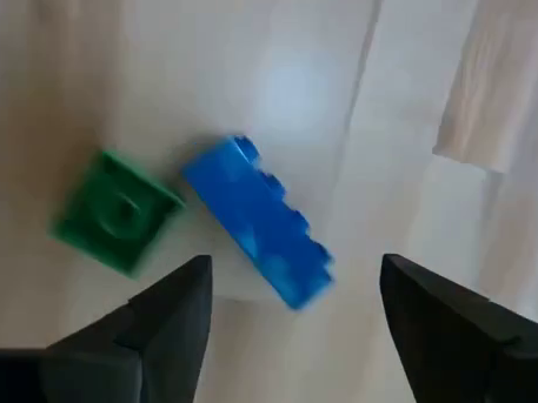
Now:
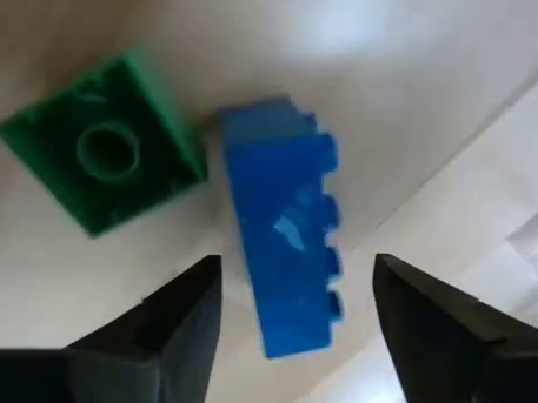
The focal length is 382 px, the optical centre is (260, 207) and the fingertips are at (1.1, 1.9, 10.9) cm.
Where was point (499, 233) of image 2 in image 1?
[425, 149]
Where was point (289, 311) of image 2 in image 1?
[290, 269]
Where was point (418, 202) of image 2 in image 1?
[349, 159]
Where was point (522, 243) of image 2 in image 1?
[448, 150]
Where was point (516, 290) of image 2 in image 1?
[473, 188]
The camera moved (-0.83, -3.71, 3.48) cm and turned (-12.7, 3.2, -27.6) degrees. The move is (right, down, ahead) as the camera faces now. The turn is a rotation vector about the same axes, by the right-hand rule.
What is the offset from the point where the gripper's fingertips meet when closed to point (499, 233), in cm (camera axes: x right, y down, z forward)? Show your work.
In image 1: (425, 149)
Lens distortion: small
With the camera's turn undone = (425, 149) rotated by (12.7, -3.2, 27.6) degrees = (434, 145)
Disparity in y = 145 - 233 = -88 px
Pixels from centre = 145 - 207 = -62 px
Depth = (focal length * move down - pixels from centre * move ahead) / disparity = (382 * (-3.71) - (-62) * 3.48) / (-88) = (-1417.22 - (-215.76)) / (-88) = -1201.46 / (-88) = 13.7 cm
Right of the camera = (x - centre x) * depth / focal length = (499 - 260) * 13.7 / 382 = 8.6 cm
Down from the camera = (y - centre y) * depth / focal length = (233 - 207) * 13.7 / 382 = 0.9 cm
Offset = (right, down, depth) - fingertips = (8.6, 0.9, 13.7) - (1.1, 1.9, 10.9) = (7.5, -1.0, 2.8) cm
Between the fingers? no
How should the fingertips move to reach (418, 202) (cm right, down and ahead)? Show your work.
In image 1: (349, 159)
Lens distortion: small
With the camera's turn undone = (349, 159) rotated by (12.7, -3.2, 27.6) degrees = (363, 118)
Disparity in y = 118 - 202 = -84 px
Pixels from centre = 118 - 207 = -89 px
Depth = (focal length * move down - pixels from centre * move ahead) / disparity = (382 * (-3.71) - (-89) * 3.48) / (-84) = (-1417.22 - (-309.72)) / (-84) = -1107.5 / (-84) = 13.2 cm
Right of the camera = (x - centre x) * depth / focal length = (418 - 260) * 13.2 / 382 = 5.5 cm
Down from the camera = (y - centre y) * depth / focal length = (202 - 207) * 13.2 / 382 = -0.2 cm
Offset = (right, down, depth) - fingertips = (5.5, -0.2, 13.2) - (1.1, 1.9, 10.9) = (4.4, -2.1, 2.3) cm
Between the fingers? no
